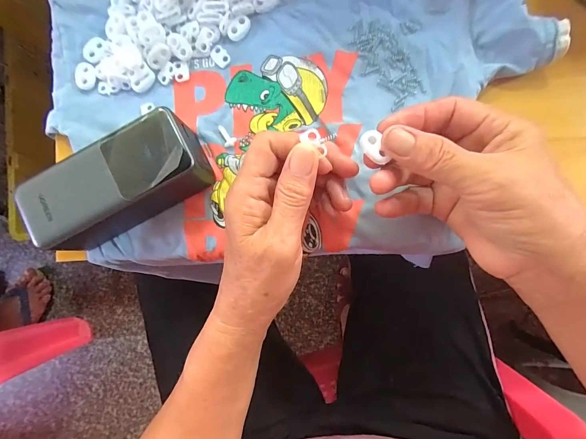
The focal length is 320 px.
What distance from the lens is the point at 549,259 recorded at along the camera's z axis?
16.8 cm

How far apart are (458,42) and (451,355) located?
31.3cm

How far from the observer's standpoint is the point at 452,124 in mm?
198

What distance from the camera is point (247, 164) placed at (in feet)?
0.641

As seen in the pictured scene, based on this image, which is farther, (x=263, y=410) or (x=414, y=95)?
(x=263, y=410)

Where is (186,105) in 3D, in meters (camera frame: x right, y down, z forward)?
(-0.092, -0.098, 0.275)

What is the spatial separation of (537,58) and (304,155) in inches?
7.74

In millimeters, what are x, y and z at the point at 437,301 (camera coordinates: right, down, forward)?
(169, 97, 372)

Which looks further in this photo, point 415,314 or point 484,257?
point 415,314

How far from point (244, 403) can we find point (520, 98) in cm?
32.9

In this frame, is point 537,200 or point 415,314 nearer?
point 537,200

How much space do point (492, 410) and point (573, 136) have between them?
0.281m

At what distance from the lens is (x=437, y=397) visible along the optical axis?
350mm

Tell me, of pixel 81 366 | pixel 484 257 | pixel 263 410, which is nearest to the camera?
pixel 484 257

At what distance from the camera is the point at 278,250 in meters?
0.187

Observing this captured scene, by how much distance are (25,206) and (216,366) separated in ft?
0.579

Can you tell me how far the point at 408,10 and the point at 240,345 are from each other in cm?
29.3

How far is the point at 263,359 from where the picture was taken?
40.7cm

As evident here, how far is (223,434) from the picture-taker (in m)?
0.242

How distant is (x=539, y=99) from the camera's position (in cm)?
25.5

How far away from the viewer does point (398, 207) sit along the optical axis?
0.214 meters

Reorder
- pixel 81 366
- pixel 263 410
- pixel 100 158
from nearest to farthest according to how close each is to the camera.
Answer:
pixel 100 158 → pixel 263 410 → pixel 81 366

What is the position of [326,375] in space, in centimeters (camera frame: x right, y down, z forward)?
(5.3, 24.8, 49.7)
